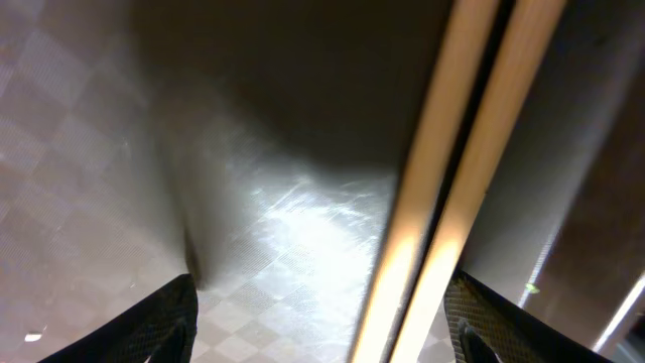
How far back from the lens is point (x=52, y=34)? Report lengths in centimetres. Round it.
Roughly 7 centimetres.

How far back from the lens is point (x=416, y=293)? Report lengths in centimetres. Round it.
Roughly 9 centimetres.

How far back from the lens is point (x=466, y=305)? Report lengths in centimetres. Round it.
Roughly 8 centimetres.

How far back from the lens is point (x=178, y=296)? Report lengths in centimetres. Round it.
Roughly 8 centimetres.

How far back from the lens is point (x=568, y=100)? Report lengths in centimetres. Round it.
Roughly 7 centimetres.

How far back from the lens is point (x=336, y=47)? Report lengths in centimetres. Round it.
Roughly 6 centimetres.

